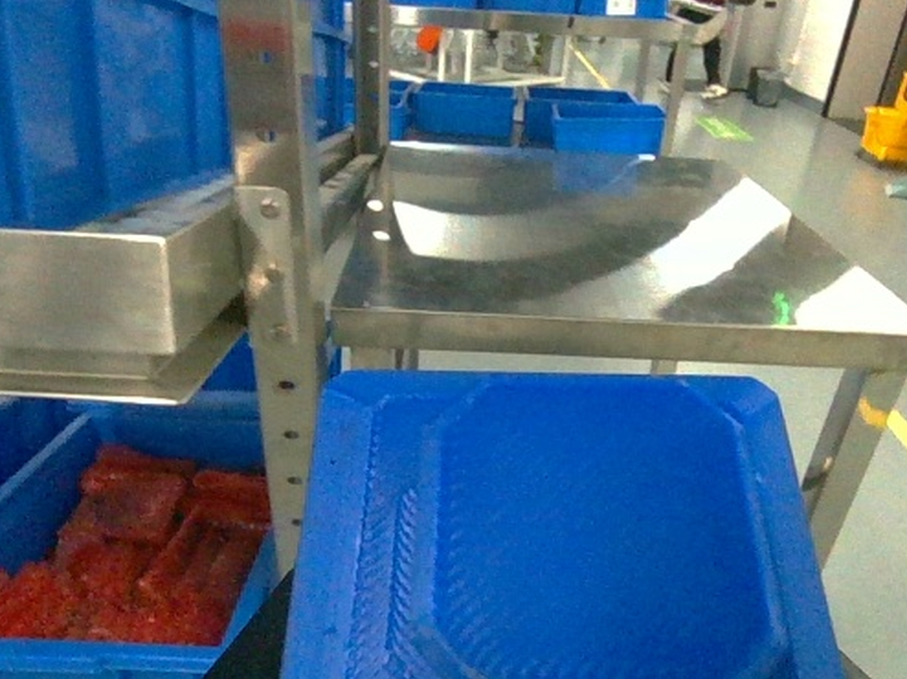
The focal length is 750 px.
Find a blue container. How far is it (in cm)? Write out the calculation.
Position in the image: (559, 604)
Edges: (296, 589), (821, 589)
Apparent size = 821 − 296 = 525 px
Physical size ≈ 4.5 cm
Distance from the camera = focal length × physical size / apparent size = 750 × 4.5 / 525 = 6.4 cm
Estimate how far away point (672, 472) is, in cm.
6.6
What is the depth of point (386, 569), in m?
0.063
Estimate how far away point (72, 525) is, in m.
0.956
